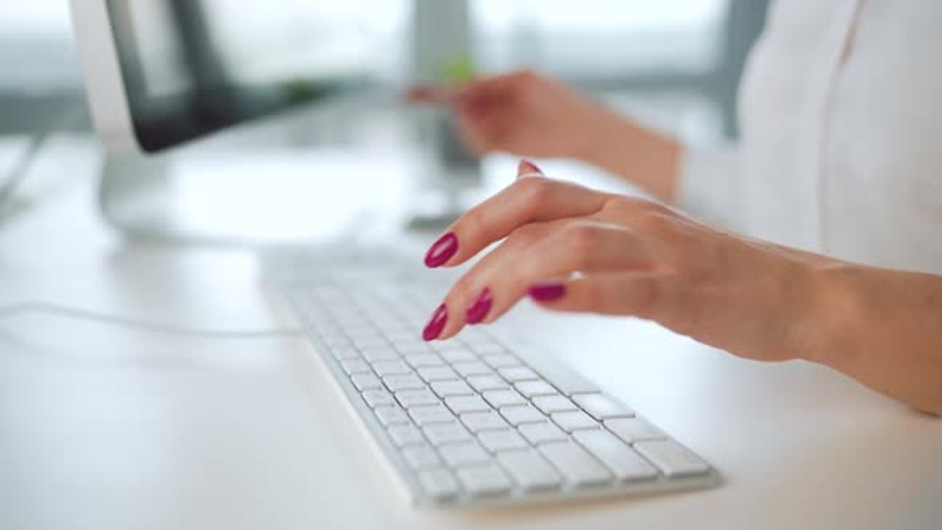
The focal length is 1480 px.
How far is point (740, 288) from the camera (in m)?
0.646
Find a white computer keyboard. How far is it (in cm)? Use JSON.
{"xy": [468, 393], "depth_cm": 66.8}
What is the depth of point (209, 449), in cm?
65.3
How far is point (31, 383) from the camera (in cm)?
75.1
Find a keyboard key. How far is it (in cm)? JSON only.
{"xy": [617, 455], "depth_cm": 60.7}
